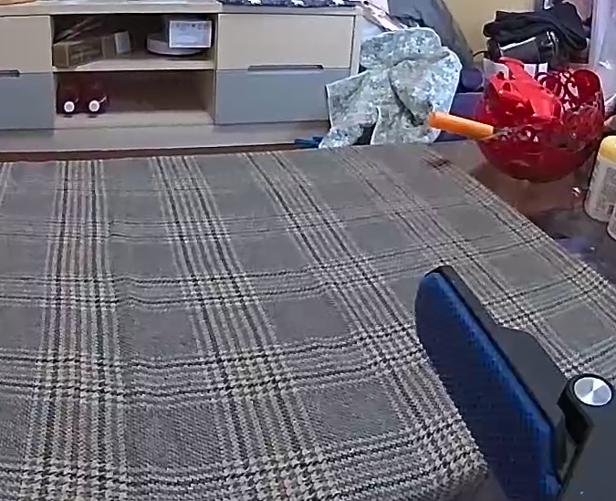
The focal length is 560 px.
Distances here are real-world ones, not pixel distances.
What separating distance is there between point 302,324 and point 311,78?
1443 millimetres

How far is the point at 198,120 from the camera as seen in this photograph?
1.735 meters

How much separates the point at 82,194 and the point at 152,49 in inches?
47.80

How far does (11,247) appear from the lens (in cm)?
48.5

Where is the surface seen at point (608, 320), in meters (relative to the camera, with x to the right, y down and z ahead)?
(0.286, 0.081, 0.480)

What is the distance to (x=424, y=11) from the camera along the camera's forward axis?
194.7 centimetres

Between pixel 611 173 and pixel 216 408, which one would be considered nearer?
pixel 216 408

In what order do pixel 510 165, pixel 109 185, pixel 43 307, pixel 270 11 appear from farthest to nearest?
pixel 270 11
pixel 510 165
pixel 109 185
pixel 43 307

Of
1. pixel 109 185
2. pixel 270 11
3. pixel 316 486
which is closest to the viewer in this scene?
pixel 316 486

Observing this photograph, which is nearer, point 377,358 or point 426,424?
point 426,424

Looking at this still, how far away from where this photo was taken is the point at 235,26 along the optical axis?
1.590 meters

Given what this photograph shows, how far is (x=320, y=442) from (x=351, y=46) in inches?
63.73

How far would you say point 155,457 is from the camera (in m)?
0.322

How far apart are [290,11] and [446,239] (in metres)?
1.267

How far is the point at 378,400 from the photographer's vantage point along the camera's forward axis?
390 mm

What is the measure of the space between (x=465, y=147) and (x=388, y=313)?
0.450m

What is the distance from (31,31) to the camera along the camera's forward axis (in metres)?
1.393

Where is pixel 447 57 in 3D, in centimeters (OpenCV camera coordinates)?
(48.1, -61.1, 175.3)

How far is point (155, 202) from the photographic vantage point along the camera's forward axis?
0.600 meters

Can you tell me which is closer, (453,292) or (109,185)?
(453,292)

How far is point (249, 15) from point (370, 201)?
3.776 ft

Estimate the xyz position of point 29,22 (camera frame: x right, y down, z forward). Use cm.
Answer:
(-79.6, -64.1, 137.8)

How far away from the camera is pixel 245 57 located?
164.9 cm
